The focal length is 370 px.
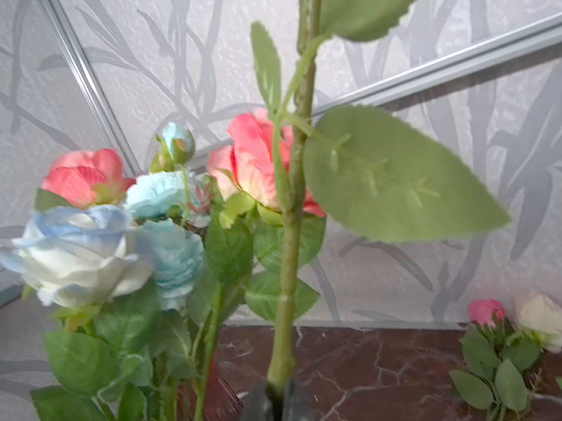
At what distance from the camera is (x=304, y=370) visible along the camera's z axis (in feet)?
2.220

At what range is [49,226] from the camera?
8.28 inches

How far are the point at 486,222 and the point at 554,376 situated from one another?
55.3 cm

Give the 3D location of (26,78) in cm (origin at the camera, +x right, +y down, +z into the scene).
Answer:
(-53.2, -25.9, 73.7)

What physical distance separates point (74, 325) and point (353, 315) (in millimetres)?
613

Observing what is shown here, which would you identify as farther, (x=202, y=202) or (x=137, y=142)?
(x=137, y=142)

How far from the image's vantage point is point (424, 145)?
0.260 feet

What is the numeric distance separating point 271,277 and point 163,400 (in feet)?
0.431

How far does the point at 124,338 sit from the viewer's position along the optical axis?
0.246m

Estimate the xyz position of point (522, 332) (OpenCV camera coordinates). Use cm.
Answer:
(33.1, 15.6, 52.6)

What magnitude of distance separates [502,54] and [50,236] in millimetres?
494

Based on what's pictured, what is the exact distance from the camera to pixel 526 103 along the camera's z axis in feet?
1.579

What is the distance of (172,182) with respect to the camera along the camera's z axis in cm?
30.0

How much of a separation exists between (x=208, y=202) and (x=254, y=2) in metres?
0.422

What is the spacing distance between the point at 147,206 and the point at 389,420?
0.441 m

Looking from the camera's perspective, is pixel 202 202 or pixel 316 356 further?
pixel 316 356

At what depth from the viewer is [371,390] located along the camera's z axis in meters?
0.583

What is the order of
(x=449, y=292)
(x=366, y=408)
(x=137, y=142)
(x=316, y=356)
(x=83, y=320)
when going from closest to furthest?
(x=83, y=320), (x=366, y=408), (x=449, y=292), (x=316, y=356), (x=137, y=142)

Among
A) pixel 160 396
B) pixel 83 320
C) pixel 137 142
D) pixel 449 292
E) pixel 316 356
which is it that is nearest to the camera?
pixel 83 320

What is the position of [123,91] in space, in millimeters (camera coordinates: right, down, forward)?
(-360, -254, 812)

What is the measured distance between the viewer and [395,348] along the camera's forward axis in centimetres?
63.6

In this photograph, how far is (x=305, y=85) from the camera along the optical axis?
8.5 centimetres
